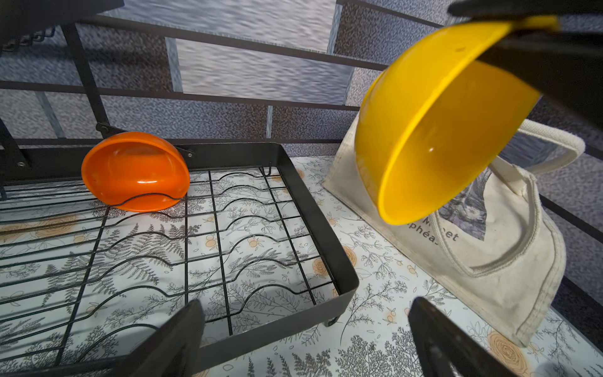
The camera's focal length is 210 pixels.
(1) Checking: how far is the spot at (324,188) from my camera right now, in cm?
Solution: 43.5 cm
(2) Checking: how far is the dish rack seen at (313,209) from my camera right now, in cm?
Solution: 29.7 cm
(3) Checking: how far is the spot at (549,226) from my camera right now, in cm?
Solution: 30.4 cm
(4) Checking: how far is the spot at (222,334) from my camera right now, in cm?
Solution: 21.6 cm
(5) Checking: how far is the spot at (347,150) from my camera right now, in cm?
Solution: 38.4 cm
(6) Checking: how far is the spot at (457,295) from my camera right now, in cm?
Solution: 29.9 cm
